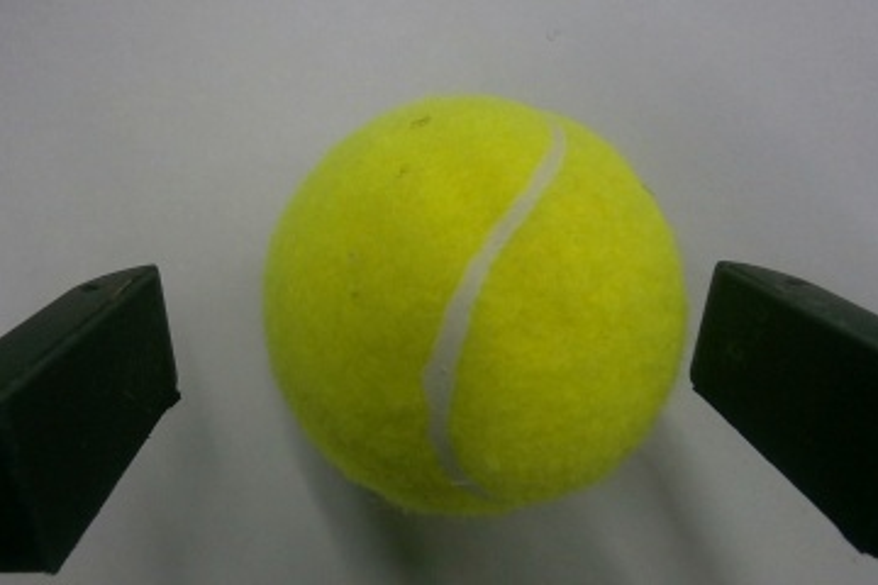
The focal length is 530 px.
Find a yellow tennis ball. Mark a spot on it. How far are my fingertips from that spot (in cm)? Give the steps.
Where the fingertips would meet: pixel (436, 323), depth ≈ 11.2 cm
Yellow tennis ball: pixel (476, 293), depth ≈ 5.9 cm
Ahead = object depth - fingertip depth = 5.9 - 11.2 = -5.3 cm
Right of the fingertips ≈ 0.0 cm
Down from the fingertips ≈ -0.6 cm
Total distance = √(ahead² + right² + down²) = √((-5.3)² + 0.0² + (-0.6)²) = 5.3 cm
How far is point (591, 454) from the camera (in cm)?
6.6
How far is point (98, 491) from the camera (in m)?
0.068
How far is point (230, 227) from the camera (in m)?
0.134
